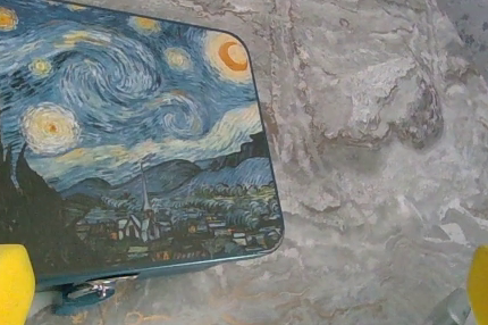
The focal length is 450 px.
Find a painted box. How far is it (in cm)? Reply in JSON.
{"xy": [86, 135], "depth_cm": 19.5}
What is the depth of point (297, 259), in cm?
31.8
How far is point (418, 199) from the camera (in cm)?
41.8
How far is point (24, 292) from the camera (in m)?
0.092
